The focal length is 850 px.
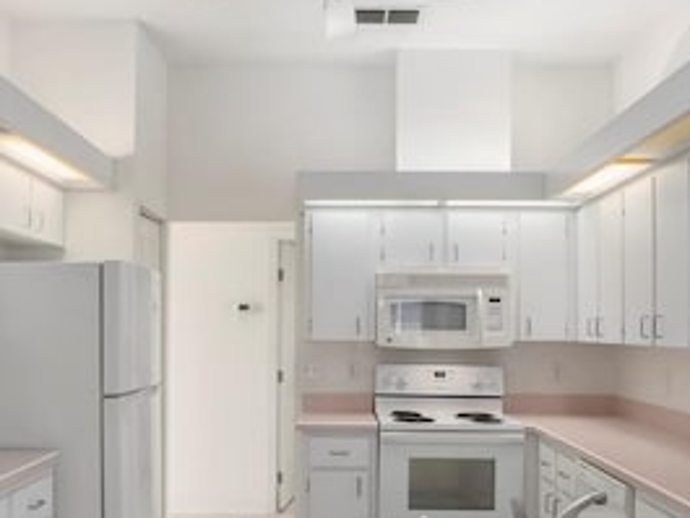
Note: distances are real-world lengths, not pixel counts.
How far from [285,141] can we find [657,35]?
2.15 m

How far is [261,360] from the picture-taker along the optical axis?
631 cm

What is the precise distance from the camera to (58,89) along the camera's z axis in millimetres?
4560

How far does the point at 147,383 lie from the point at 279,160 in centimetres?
181

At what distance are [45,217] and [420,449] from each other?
2273 mm

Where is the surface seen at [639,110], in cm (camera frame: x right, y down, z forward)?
(115, -57, 341)

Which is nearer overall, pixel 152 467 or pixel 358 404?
pixel 152 467

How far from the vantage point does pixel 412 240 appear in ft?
16.1

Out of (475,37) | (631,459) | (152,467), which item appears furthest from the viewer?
(475,37)

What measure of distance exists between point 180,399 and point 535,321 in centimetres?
282

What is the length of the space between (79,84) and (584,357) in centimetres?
325

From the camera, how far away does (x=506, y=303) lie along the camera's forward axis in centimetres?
483

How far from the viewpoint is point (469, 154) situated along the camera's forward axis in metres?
4.94

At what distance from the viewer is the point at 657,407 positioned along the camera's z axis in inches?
175

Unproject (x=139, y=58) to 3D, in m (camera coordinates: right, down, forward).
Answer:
(-1.09, -1.04, 4.60)

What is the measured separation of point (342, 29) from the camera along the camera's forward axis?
357 centimetres

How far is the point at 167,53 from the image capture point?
199 inches

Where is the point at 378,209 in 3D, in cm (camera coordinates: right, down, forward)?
(19, -27, 492)

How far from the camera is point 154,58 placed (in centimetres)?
492

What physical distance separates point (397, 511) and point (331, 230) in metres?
1.61

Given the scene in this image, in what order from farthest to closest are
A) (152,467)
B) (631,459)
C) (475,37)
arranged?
(475,37) > (152,467) > (631,459)
